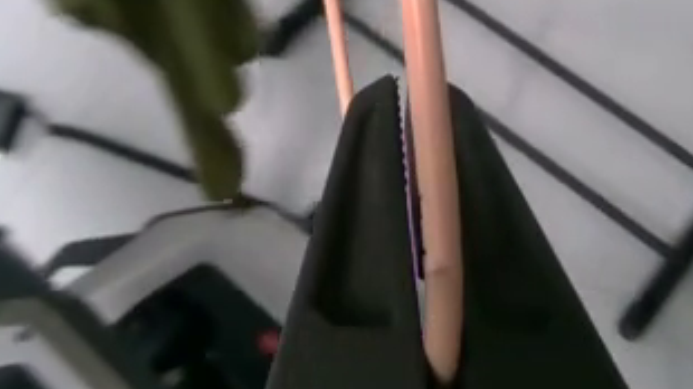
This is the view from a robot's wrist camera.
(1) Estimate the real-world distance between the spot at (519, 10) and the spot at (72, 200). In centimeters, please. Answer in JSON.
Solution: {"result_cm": 83}
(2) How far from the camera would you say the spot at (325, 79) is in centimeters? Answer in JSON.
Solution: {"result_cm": 121}
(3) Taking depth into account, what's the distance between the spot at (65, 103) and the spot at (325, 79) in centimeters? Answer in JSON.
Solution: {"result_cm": 47}
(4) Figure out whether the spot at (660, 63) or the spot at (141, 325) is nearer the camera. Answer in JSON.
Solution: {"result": "spot at (141, 325)"}
